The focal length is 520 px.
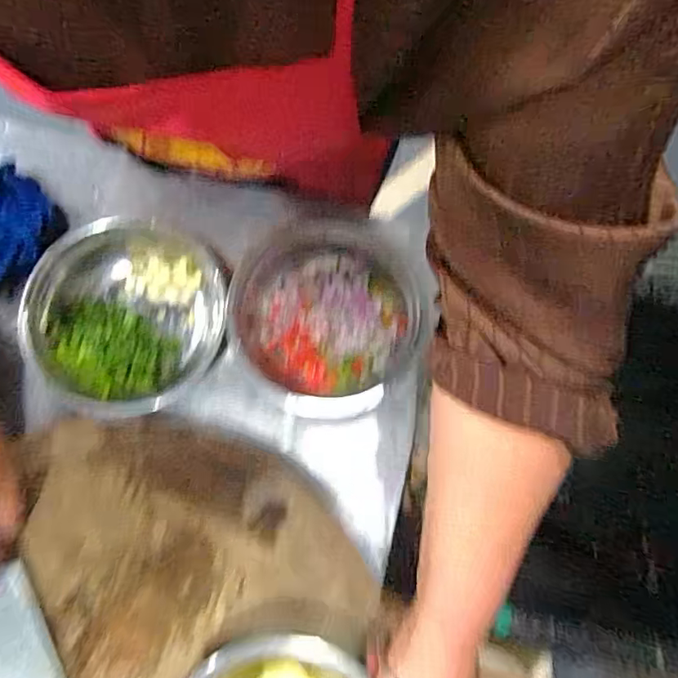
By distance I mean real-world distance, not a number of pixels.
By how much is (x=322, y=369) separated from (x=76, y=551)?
0.855ft

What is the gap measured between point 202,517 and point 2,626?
166 millimetres

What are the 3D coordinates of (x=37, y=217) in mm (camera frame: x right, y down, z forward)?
(-309, -125, 520)

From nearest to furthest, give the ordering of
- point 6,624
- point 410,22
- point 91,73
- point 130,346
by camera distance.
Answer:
point 410,22, point 91,73, point 6,624, point 130,346

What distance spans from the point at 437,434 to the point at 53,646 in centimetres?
34.8

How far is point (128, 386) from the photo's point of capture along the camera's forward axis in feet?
1.579

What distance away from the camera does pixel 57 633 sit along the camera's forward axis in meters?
0.415

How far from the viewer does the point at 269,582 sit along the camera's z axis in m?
0.430

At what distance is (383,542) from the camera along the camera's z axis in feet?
1.618

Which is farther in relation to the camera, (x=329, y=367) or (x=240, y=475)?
(x=329, y=367)

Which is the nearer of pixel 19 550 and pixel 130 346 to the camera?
pixel 19 550

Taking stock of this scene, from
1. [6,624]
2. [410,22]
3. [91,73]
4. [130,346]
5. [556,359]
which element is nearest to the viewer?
[410,22]

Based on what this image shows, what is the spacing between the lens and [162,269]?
518 millimetres

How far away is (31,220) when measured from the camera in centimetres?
51.6

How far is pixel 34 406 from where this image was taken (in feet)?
1.632

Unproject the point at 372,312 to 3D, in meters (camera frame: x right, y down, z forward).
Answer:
(0.032, -0.028, 0.523)

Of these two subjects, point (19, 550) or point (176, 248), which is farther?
point (176, 248)

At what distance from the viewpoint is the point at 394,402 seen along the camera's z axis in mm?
515

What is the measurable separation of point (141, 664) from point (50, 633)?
0.076 m

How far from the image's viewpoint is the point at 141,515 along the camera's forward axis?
0.437m

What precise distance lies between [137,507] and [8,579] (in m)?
0.106

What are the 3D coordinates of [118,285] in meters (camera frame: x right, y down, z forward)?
(-0.224, -0.055, 0.516)

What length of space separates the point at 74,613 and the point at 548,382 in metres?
0.404
